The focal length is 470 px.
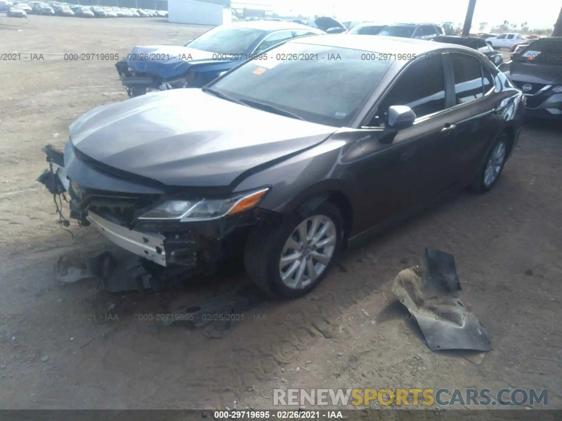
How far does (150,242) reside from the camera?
2.75m

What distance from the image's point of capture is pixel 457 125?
4.27 meters

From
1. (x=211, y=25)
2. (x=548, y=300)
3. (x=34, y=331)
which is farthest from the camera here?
(x=211, y=25)

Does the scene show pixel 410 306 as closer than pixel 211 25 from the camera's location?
Yes

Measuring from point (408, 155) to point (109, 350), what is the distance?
8.59 feet

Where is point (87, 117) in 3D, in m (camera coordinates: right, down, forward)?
(-1.49, -0.72, 3.59)

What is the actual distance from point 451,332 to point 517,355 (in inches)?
16.7

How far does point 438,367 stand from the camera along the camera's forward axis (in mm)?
2918

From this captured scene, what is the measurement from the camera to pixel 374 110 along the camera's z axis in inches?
137

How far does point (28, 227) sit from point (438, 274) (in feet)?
11.5

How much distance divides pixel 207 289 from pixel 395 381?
4.76 ft

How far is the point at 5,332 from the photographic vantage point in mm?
2945

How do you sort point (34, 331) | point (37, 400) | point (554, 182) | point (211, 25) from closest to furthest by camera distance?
point (37, 400) → point (34, 331) → point (554, 182) → point (211, 25)

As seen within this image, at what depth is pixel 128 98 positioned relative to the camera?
8.89 meters

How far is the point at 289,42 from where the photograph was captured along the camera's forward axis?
4.59 metres

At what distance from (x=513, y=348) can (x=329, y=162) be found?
1757mm

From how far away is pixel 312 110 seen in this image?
356 cm

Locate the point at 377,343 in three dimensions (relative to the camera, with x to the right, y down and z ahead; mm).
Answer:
(642, 883, 3086)

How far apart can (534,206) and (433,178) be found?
190 cm

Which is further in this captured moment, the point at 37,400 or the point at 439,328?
the point at 439,328

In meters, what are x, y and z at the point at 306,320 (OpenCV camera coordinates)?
(0.18, 0.77, 3.23)

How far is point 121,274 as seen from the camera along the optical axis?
311cm
